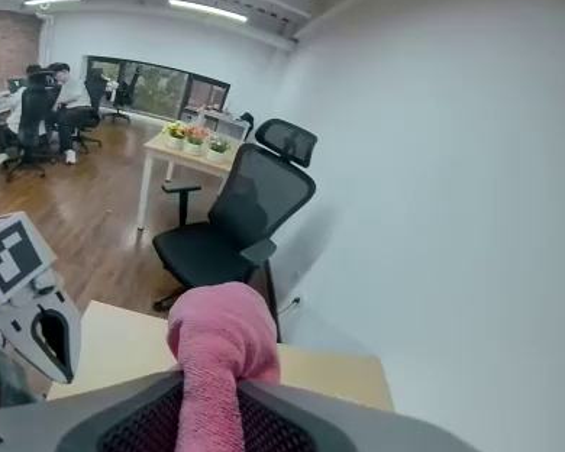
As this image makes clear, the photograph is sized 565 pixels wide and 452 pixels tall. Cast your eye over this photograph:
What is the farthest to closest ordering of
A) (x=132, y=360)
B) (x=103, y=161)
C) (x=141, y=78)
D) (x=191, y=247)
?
(x=141, y=78), (x=103, y=161), (x=191, y=247), (x=132, y=360)

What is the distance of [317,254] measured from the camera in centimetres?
141.9

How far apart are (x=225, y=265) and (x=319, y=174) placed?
3.557 ft

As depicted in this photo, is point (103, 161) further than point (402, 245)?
Yes

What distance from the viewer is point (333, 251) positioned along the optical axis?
1.299 metres

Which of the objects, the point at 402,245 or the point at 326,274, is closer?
the point at 402,245

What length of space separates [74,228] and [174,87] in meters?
4.145

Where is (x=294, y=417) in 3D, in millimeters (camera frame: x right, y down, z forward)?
(8, 61, 57)

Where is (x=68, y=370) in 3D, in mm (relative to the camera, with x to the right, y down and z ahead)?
(-221, 152, 125)

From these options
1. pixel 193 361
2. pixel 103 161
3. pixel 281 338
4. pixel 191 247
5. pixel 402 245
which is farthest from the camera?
pixel 103 161

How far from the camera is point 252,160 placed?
4.288 ft

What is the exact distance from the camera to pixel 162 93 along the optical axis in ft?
13.258

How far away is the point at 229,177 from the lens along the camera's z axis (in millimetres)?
1341

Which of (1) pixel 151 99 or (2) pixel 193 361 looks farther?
(1) pixel 151 99

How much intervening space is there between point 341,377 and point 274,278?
1.197m

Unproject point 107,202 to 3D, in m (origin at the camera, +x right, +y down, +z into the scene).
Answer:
(-1.682, -0.313, 1.720)

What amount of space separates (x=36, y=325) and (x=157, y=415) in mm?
215

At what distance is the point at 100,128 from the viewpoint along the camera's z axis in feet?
10.357

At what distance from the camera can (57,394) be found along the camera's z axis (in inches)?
7.28

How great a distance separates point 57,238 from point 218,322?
1.971 metres

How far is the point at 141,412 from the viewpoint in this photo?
1.76 inches

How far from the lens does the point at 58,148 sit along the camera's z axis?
1926mm

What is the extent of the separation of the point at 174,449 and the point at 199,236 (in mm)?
1262
